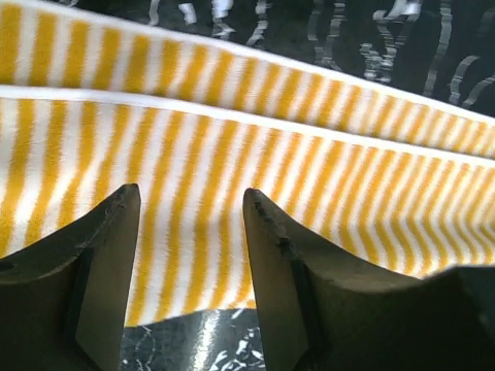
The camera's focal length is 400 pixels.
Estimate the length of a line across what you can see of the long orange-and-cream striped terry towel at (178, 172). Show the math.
Actual size ≈ 18.0 cm
Opposite edges: (142, 323), (211, 40)
Size in pixels = √((211 - 142)² + (323 - 40)²) = 291 px
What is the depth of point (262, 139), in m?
0.245
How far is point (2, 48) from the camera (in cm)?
18.8
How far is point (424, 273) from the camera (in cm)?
30.2
